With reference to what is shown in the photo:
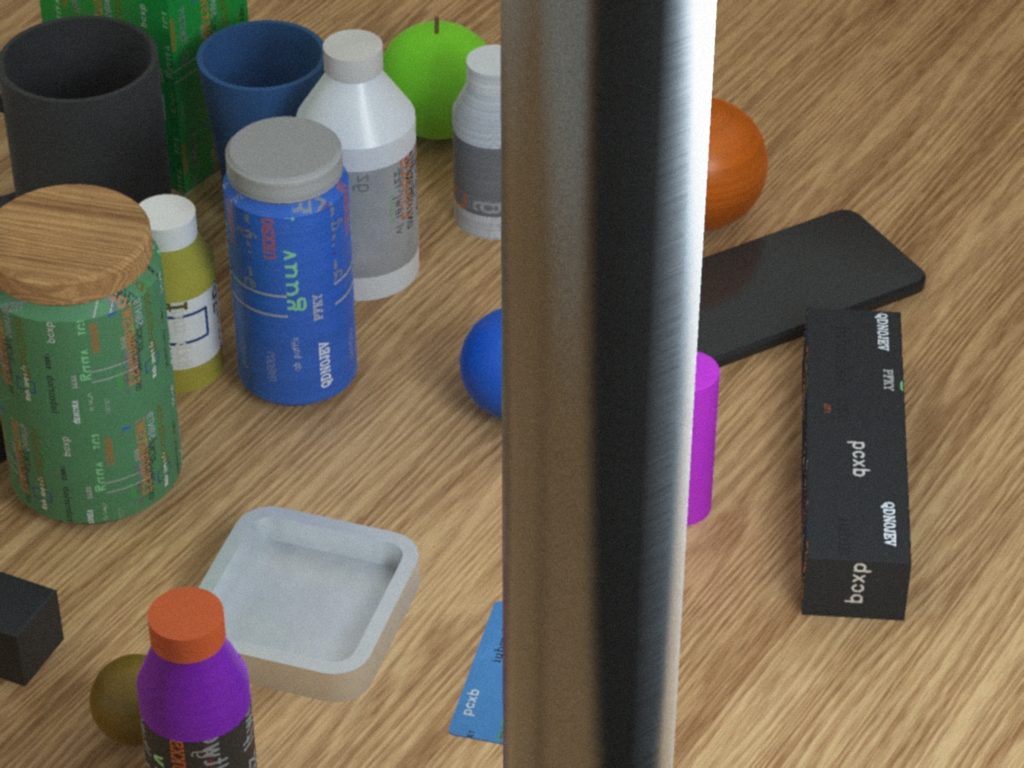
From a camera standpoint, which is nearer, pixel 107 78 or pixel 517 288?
pixel 517 288

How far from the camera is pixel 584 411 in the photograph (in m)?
0.613

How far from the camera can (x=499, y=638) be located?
121.5 cm

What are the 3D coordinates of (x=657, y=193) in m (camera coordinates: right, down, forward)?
(0.031, -0.041, 0.577)

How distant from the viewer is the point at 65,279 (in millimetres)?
1180

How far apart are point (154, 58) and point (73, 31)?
61 millimetres

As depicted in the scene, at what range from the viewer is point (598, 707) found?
0.675 metres

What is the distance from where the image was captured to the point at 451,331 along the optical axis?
4.555ft

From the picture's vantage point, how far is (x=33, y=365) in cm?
120.8

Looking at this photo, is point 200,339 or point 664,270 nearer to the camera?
point 664,270

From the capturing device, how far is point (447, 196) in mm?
1481

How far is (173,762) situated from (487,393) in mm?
298

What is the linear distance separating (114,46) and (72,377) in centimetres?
27.8

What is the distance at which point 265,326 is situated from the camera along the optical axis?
1305 millimetres

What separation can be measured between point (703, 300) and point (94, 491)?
341 mm

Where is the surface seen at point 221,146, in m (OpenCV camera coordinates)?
(-0.155, -0.126, 1.421)

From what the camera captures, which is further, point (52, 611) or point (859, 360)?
point (859, 360)
